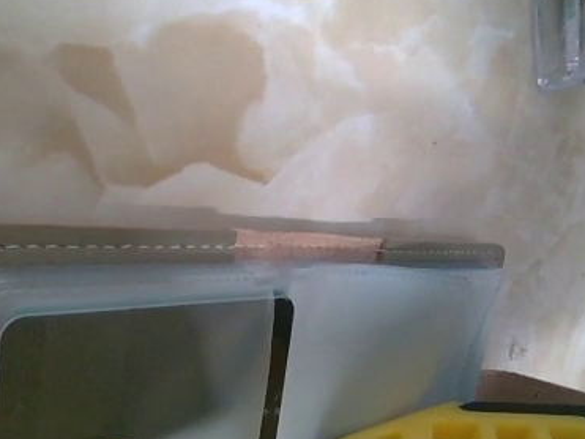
distance from camera to the spot at pixel (439, 105) (mm)	154
the spot at pixel (530, 356) camera depth (mm)	226
spatial distance the spot at pixel (272, 412) to the spot at pixel (424, 414) (mm)	45
